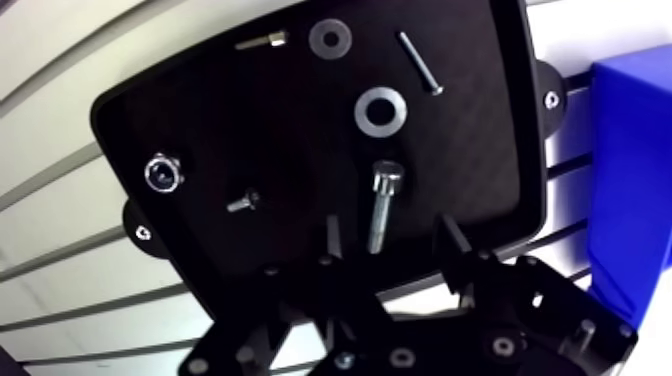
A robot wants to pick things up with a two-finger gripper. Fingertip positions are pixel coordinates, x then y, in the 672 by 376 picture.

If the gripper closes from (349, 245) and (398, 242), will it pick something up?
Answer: Yes

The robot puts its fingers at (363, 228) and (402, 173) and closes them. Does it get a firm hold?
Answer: No

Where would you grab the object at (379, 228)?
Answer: [[347, 210], [408, 210]]

